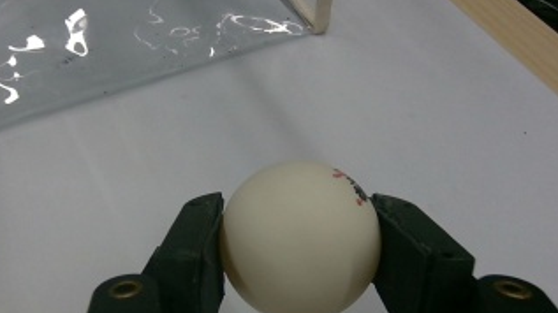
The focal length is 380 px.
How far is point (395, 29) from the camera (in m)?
0.27
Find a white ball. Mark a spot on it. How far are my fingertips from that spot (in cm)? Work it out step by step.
Where the fingertips would meet: pixel (295, 224), depth ≈ 11.2 cm
White ball: pixel (300, 225), depth ≈ 7.5 cm
Forward = object depth - fingertip depth = 7.5 - 11.2 = -3.7 cm
Right of the fingertips ≈ -0.2 cm
Down from the fingertips ≈ -0.2 cm
Distance = sqrt(forward^2 + right^2 + down^2) = sqrt((-3.7)^2 + (-0.2)^2 + (-0.2)^2) = 3.7 cm
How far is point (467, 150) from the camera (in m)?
0.23
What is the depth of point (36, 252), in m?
0.17
